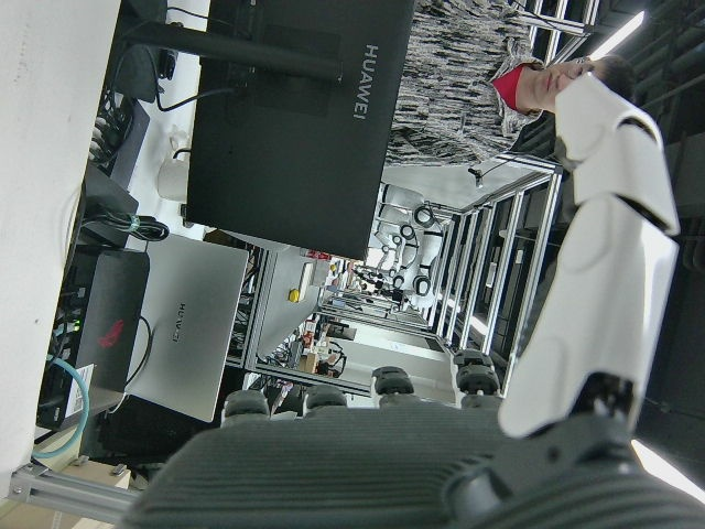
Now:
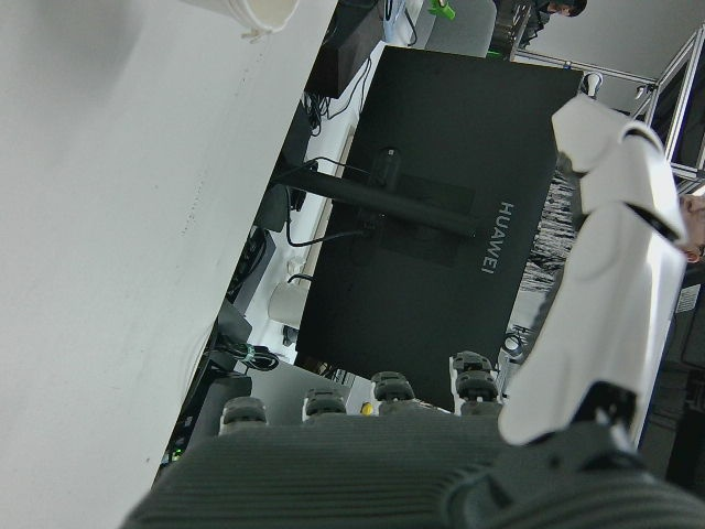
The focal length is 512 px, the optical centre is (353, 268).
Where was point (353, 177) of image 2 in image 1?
[215, 30]
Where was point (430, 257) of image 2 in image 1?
[304, 109]
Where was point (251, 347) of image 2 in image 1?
[135, 216]
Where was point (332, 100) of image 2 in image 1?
out of view
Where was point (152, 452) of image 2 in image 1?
[40, 313]
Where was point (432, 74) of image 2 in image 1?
out of view
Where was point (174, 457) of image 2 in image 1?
[74, 328]
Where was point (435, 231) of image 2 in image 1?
[306, 82]
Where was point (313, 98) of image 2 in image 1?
out of view
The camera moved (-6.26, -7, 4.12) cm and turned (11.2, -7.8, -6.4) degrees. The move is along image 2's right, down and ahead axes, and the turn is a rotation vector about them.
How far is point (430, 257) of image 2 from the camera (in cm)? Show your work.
Match in image 1: (304, 109)
Lens distortion: small
Without the rotation = (304, 109) rotated by (-11.2, 7.8, 6.4) degrees = (386, 213)
Shift in x = 386 - 430 = -44 px
Pixels from centre = 386 - 353 = 33 px
Depth = (focal length × move right - pixels from centre × move ahead) / shift = (512 × (-6.26) - 33 × 4.12) / (-44) = (-3205.12 - 135.96) / (-44) = -3341.08 / (-44) = 75.9 cm
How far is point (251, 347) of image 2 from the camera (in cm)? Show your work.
Match in image 1: (135, 216)
Lens distortion: small
Without the rotation = (135, 216) rotated by (-11.2, 7.8, 6.4) degrees = (215, 297)
Shift in y = 297 - 347 = -50 px
Pixels from centre = 297 - 268 = 29 px
Depth = (focal length × move down - pixels from centre × move ahead) / shift = (512 × (-7) - 29 × 4.12) / (-50) = (-3584 - 119.48) / (-50) = -3703.48 / (-50) = 74.1 cm
